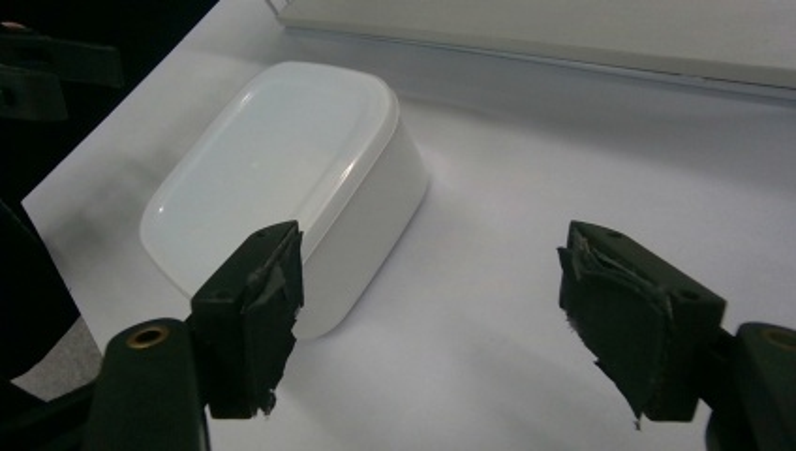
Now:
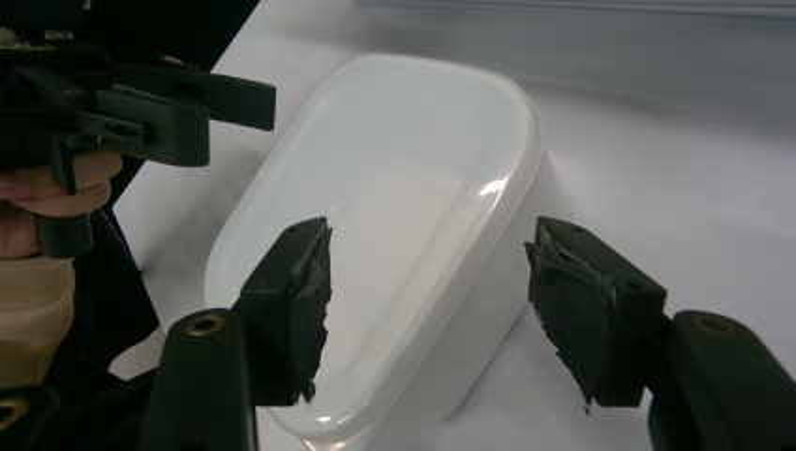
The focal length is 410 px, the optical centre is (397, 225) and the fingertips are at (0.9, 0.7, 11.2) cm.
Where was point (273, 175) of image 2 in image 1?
[205, 143]
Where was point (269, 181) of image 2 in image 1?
[202, 147]
